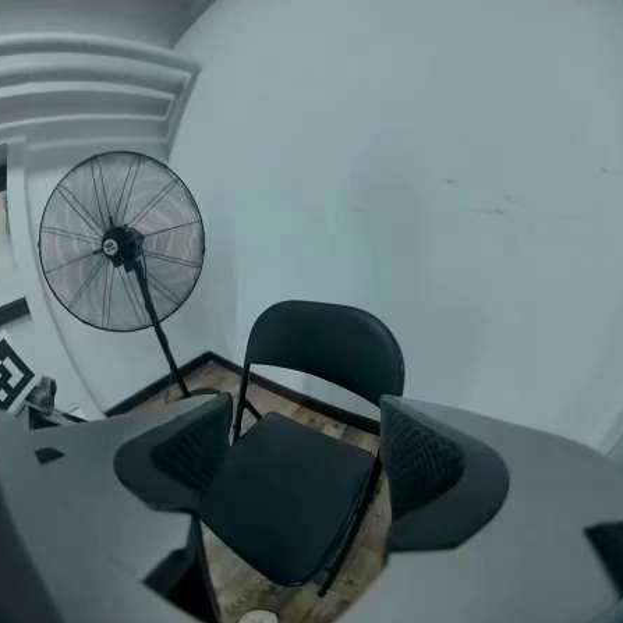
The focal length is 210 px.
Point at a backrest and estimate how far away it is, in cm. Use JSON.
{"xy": [337, 344], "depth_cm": 47.0}
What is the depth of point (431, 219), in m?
0.520
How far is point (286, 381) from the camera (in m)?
1.150
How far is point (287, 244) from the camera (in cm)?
82.8
